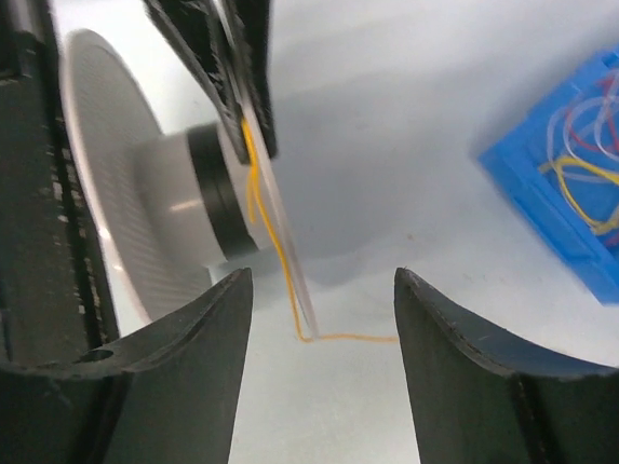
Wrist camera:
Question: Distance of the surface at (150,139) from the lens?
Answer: 9 in

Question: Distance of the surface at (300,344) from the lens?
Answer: 13 in

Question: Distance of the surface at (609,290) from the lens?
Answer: 12 in

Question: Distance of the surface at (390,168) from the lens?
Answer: 14 in

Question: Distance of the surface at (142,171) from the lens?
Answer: 8 in

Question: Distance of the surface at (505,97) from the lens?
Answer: 15 in

